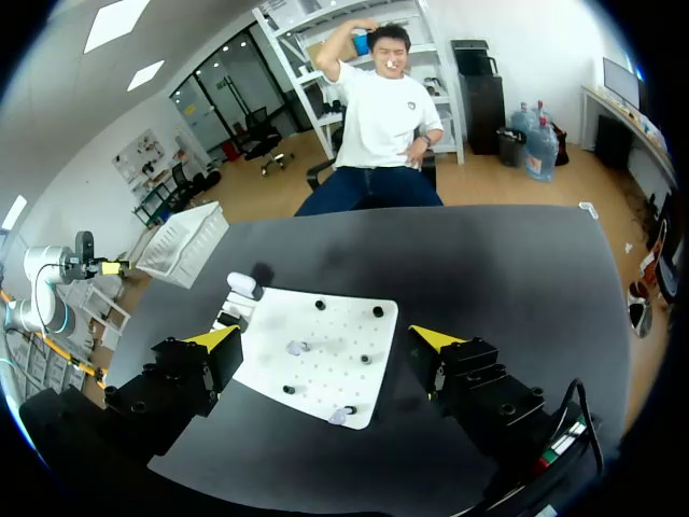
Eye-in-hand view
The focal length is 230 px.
Operator: Guess how far the spot at (444, 197) is from the lens.
(a) 139.3 cm
(b) 206.0 cm
(c) 450.7 cm
(d) 304.7 cm
Robot: (a)
Operator: Give the depth of the spot at (479, 354) relative to the camera.
(a) 1.3 cm
(b) 2.2 cm
(c) 6.3 cm
(d) 3.7 cm
Robot: (c)
Operator: In terms of distance to the camera, which is greater: the spot at (213, 310) or the spot at (516, 225)?
(a) the spot at (213, 310)
(b) the spot at (516, 225)
Robot: (a)
Operator: Which is closer to where the photo was taken from, the spot at (310, 72) or the spot at (181, 143)?
(a) the spot at (310, 72)
(b) the spot at (181, 143)
Robot: (a)
Operator: Please determine how far apart the spot at (479, 354) and the spot at (213, 310) are.
(a) 44.1 cm
(b) 71.5 cm
Robot: (a)
Operator: If I drew a straight line from the spot at (444, 197) to the spot at (181, 143), how long would it be?
(a) 972.2 cm
(b) 424.0 cm
(c) 642.0 cm
Robot: (b)
Operator: Measure how far the spot at (516, 225) and the spot at (310, 72) are from each other.
(a) 173.2 cm
(b) 355.2 cm
(c) 84.4 cm
Robot: (a)
